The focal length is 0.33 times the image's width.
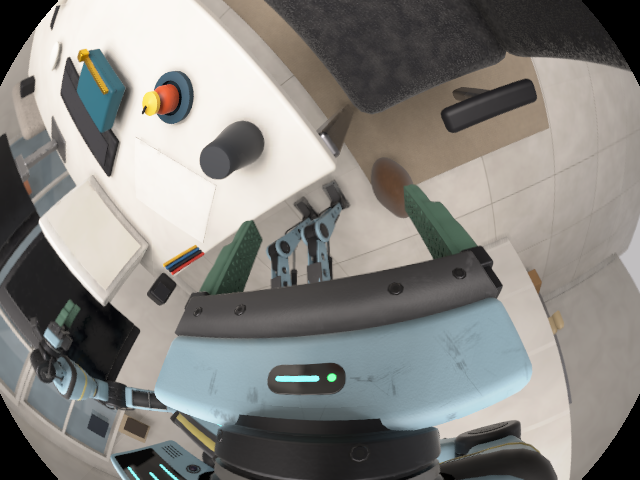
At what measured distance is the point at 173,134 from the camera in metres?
0.348

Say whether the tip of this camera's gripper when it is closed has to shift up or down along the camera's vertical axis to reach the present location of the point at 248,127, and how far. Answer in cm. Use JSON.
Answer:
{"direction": "up", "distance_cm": 16.5}

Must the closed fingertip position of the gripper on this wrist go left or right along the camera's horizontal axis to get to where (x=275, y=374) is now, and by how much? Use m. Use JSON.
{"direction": "left", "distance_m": 0.017}

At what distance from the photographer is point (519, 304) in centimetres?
82.1

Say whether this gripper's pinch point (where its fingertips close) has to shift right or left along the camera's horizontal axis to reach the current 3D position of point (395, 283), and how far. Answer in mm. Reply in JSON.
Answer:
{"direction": "right", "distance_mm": 16}

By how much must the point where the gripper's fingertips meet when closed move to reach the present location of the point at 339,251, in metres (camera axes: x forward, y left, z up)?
(1.405, -0.137, -0.103)

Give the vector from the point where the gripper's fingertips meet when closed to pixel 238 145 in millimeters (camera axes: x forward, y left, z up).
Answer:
(123, 124, 118)

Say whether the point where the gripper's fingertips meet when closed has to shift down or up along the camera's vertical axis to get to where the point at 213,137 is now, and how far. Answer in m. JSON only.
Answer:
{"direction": "up", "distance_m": 0.180}

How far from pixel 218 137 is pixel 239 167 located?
0.193 ft

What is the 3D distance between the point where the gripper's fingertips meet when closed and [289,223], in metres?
1.341

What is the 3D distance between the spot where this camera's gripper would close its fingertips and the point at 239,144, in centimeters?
21.3

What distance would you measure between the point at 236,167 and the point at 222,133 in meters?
0.065

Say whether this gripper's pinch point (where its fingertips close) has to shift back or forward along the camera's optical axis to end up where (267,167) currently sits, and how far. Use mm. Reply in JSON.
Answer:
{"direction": "forward", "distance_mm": 224}

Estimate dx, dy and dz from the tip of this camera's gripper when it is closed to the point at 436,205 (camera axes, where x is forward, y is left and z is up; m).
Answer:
(-0.045, -0.059, 0.000)

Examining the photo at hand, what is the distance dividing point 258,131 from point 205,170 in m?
0.117

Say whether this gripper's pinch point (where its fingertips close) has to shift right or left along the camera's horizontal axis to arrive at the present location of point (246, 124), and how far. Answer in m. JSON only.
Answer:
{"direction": "left", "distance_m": 0.128}

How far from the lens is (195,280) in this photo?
7.683 ft

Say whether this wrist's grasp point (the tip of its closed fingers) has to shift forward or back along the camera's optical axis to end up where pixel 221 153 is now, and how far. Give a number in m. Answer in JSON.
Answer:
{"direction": "forward", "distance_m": 0.098}

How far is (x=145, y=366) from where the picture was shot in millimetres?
1621

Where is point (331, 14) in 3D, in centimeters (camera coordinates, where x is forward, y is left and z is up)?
(31.5, -2.8, 55.6)
